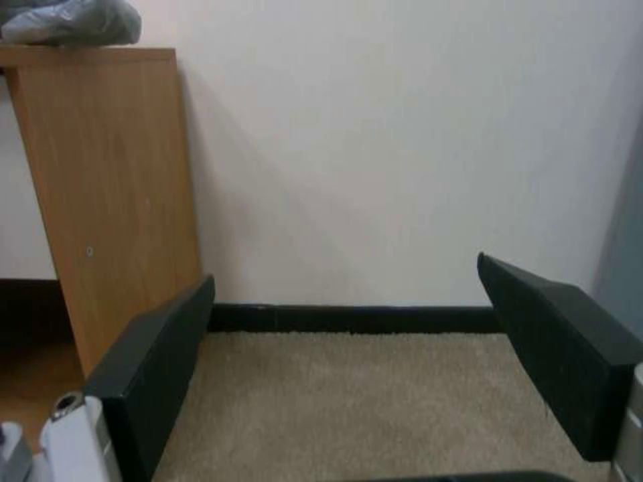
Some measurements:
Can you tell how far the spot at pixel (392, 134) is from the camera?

Approx. 60.4 cm.

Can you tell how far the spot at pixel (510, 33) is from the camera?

Approx. 55.1 cm.

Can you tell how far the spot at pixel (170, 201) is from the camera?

Approx. 54.2 cm.

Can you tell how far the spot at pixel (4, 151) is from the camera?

Approx. 28.5 cm.

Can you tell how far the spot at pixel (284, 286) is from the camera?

Approx. 70.3 cm.

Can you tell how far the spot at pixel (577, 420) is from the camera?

Approx. 7.9 cm.

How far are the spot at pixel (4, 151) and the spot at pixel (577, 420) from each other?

Approx. 41.0 cm.

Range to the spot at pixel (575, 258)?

Approx. 67.8 cm.

